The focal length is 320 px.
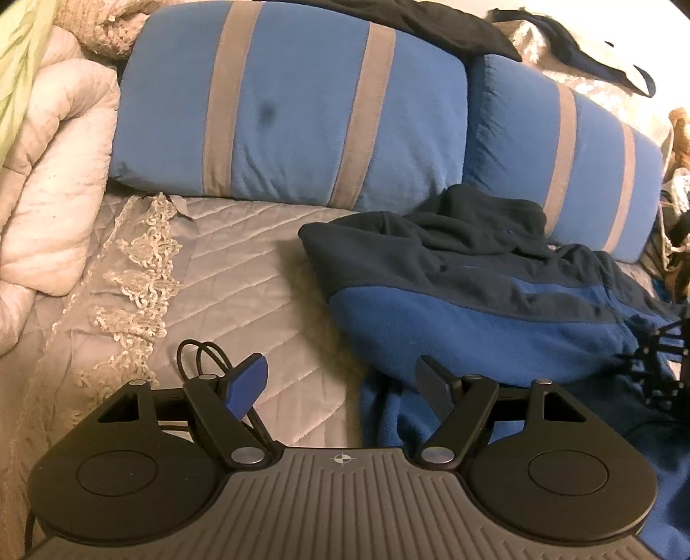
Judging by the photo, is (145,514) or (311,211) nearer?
(145,514)

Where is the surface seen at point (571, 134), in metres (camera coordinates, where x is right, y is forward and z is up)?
(0.421, 0.427, 0.285)

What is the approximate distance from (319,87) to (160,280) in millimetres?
323

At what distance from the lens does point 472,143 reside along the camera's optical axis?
18.31 inches

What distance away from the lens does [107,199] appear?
403mm

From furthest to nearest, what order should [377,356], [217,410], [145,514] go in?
[377,356]
[217,410]
[145,514]

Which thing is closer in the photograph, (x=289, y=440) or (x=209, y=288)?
(x=289, y=440)

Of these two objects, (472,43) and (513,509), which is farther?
(472,43)

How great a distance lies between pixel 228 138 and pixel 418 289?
1.046 ft

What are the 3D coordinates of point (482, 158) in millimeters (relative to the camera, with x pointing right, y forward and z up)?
(232, 465, 217)

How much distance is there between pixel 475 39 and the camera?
1.281ft

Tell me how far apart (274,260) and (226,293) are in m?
0.081

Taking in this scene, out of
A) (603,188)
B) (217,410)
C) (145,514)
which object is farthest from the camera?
(603,188)

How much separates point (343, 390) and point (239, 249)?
0.764 feet

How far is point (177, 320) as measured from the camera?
0.964 feet

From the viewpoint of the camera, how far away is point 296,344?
0.987 ft

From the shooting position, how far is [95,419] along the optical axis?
2.39 inches

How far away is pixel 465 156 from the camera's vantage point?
1.579 feet

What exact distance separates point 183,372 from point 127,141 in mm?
336

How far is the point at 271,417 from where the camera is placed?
0.236 meters

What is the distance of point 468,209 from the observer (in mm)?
442

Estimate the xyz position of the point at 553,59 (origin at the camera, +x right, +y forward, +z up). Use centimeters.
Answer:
(45.0, 43.4, 48.9)

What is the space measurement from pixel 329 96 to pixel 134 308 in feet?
1.183
